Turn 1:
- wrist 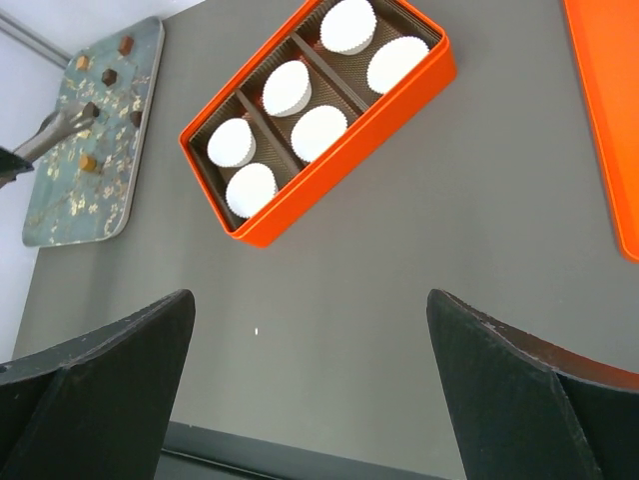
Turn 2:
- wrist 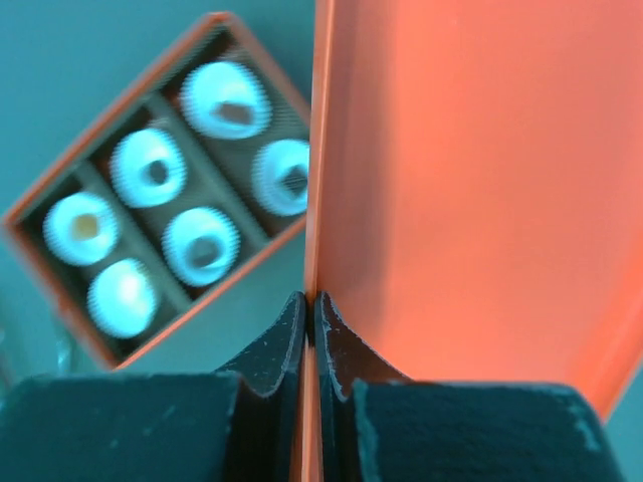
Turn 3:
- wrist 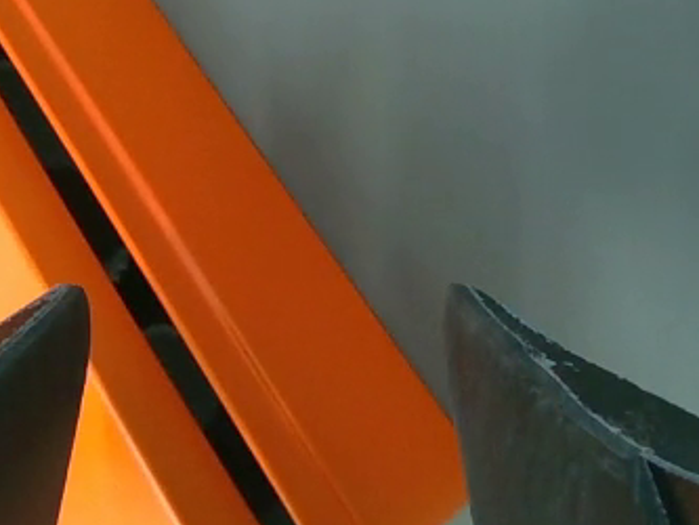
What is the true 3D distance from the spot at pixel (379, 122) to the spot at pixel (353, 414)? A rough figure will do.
About 7 centimeters

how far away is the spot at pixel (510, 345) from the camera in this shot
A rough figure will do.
About 11 centimeters

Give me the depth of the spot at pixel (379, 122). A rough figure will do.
About 20 centimeters

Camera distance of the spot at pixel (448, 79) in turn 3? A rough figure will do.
About 19 centimeters

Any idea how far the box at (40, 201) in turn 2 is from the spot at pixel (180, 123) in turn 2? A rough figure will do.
About 17 centimeters

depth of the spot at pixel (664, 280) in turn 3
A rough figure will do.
About 18 centimeters

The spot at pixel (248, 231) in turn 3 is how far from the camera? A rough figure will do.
About 20 centimeters

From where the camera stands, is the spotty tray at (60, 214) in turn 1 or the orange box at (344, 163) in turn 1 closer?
The orange box

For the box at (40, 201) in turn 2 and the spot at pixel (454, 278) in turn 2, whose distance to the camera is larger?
The box at (40, 201) in turn 2

